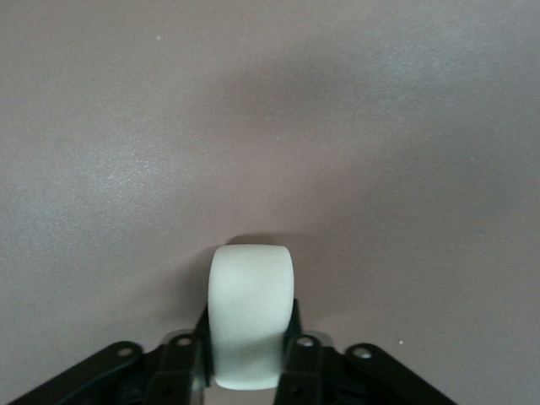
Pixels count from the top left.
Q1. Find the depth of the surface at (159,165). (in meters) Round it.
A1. 0.15 meters

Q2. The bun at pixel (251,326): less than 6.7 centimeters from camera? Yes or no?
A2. no

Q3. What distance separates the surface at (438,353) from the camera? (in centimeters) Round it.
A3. 18 centimeters

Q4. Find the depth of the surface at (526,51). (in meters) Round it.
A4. 0.15 meters

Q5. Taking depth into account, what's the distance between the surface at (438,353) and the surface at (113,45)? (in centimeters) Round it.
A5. 22 centimeters

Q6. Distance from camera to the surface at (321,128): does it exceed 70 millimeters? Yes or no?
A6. yes

